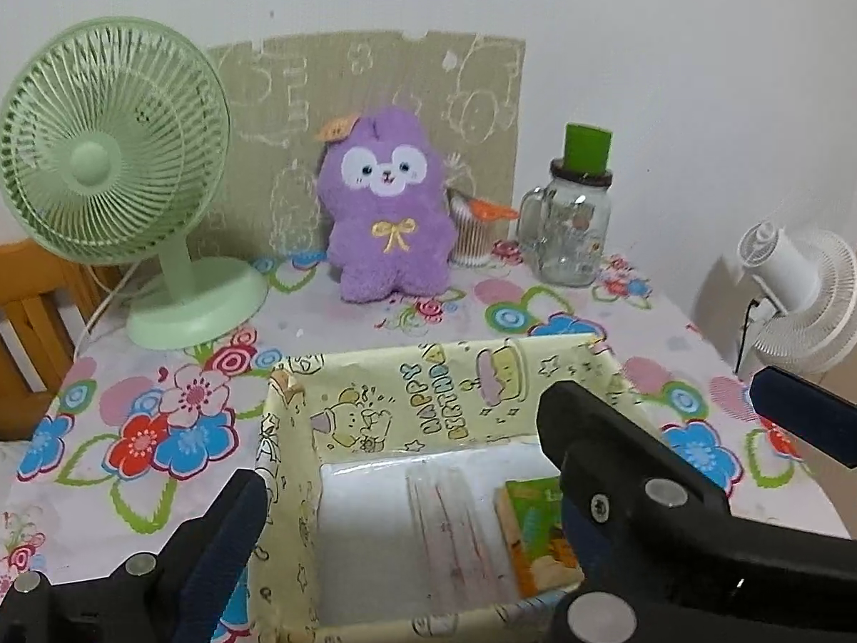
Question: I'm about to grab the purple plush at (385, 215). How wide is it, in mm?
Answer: 137

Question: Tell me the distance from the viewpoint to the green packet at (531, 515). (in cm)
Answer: 23.2

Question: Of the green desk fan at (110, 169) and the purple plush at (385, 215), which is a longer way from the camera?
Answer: purple plush

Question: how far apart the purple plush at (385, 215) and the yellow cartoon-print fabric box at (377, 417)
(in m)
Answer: 0.248

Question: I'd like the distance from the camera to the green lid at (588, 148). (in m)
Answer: 0.407

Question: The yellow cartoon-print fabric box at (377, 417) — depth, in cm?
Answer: 26.5

